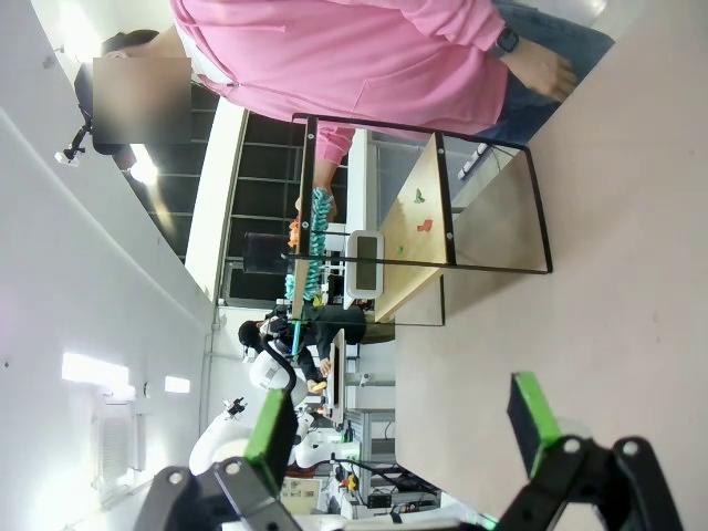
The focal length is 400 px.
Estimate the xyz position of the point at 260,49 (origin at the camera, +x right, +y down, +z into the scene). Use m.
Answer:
(-0.135, -0.358, 0.554)

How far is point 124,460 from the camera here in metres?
2.99

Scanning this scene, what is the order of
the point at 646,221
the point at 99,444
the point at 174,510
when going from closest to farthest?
the point at 174,510
the point at 646,221
the point at 99,444

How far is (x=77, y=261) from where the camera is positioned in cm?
241.1

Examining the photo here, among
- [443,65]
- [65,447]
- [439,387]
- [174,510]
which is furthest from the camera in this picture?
[65,447]

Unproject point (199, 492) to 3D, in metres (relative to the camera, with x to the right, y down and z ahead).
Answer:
(-0.039, 0.057, 0.091)

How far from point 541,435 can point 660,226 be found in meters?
0.36

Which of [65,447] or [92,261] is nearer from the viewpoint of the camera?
[65,447]

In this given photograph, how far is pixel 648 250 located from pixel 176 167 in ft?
18.01

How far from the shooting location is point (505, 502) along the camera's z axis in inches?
21.75

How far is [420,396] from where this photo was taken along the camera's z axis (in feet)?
3.49

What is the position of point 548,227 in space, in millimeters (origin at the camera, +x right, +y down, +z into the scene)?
(293, -73, 535)

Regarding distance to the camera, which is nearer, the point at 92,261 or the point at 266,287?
the point at 92,261

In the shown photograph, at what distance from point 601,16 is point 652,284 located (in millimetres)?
1554

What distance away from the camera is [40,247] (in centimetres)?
194.1

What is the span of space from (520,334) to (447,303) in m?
0.35

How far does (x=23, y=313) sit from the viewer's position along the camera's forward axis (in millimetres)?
1810

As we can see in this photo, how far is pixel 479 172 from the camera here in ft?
9.09

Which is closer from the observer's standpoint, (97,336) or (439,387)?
(439,387)

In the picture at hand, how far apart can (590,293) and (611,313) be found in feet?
0.16

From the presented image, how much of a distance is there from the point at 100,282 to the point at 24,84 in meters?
1.71

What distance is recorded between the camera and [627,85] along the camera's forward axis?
0.35 metres

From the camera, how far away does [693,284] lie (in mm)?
271
